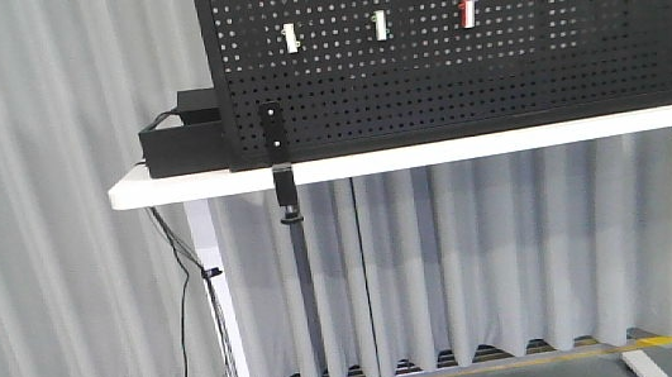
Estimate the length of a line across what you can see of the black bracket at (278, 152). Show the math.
Physical size ~ 17.9 cm
Opposite edges: (269, 103), (293, 223)
Size in the image = sqrt((293 - 269)**2 + (223 - 103)**2) = 122 px
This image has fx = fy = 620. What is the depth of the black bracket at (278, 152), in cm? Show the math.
Depth = focal length * physical size / size in the image = 620 * 17.9 / 122 = 91.0 cm
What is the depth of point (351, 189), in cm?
163.4
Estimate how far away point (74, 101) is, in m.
1.545
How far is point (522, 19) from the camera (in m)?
0.920
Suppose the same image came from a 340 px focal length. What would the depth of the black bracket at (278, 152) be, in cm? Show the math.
Depth = focal length * physical size / size in the image = 340 * 17.9 / 122 = 49.9 cm
